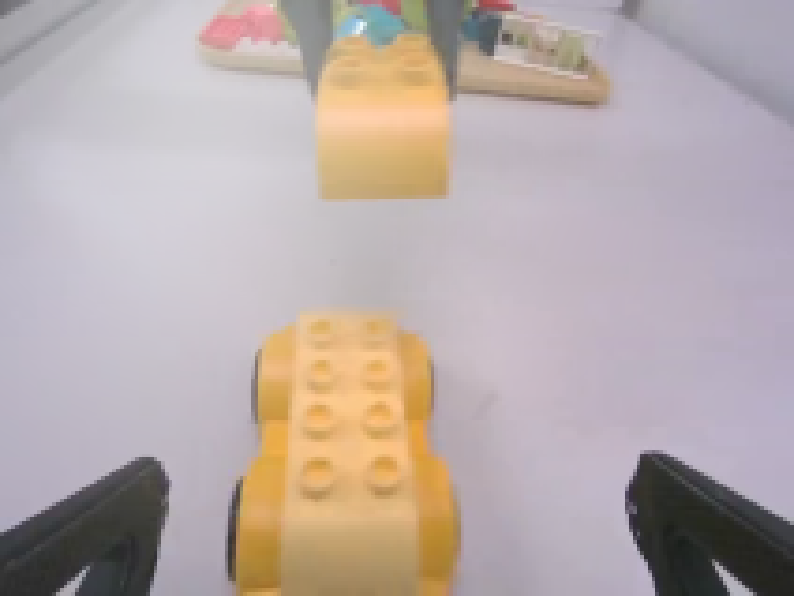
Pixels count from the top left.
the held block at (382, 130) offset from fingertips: Left by 0.5 centimetres, then up by 5.9 centimetres, then forward by 5.4 centimetres.
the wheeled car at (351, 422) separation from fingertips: 3.9 centimetres.
